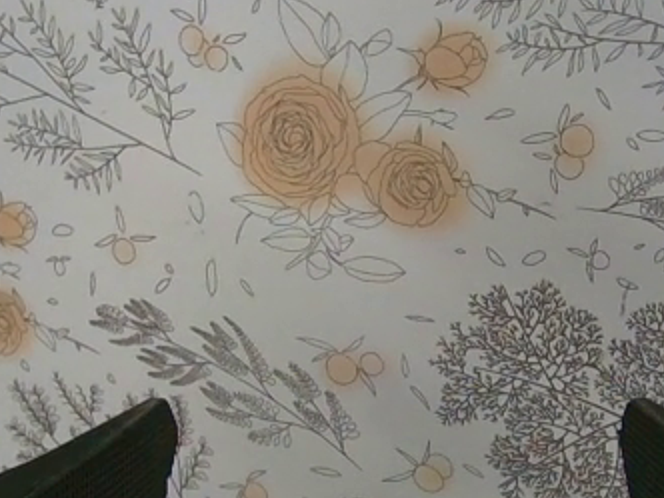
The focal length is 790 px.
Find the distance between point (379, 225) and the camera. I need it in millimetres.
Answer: 256 mm
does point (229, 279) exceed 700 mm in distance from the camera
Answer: nope
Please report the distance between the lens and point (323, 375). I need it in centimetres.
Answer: 26.9 cm
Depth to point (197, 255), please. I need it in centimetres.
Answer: 27.9 cm
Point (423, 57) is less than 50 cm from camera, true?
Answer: yep
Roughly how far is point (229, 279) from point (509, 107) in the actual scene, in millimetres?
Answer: 110 mm
